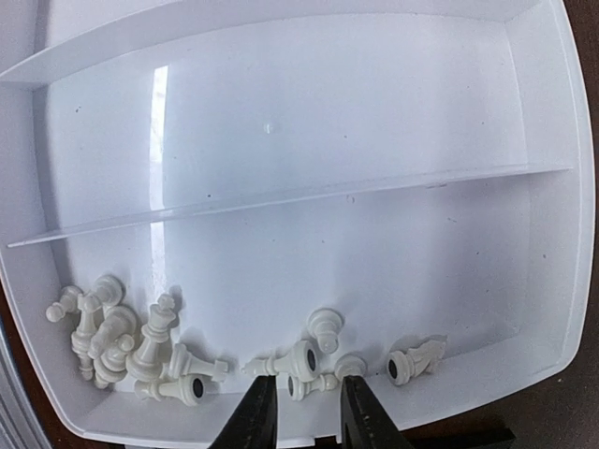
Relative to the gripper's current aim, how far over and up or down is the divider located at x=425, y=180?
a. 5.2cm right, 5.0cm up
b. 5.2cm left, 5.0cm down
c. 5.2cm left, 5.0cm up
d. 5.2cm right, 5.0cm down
a

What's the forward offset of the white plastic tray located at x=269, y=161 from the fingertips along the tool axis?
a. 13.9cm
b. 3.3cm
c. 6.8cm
c

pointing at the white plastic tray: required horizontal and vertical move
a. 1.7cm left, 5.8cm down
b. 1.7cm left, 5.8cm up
b

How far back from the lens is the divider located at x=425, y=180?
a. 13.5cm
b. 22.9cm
a

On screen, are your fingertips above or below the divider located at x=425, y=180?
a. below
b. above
a

